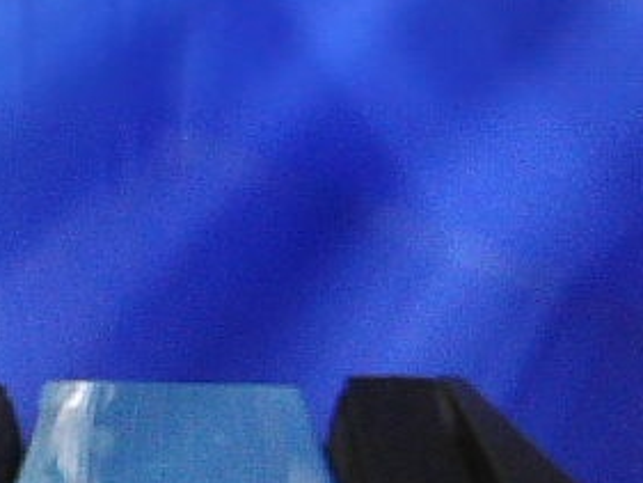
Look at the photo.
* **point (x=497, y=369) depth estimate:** 52.6 cm
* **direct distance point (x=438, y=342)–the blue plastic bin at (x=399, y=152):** 10.0 cm
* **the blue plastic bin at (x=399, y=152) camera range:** 57.6 cm
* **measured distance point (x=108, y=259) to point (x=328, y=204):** 12.1 cm
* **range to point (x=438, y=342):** 53.4 cm
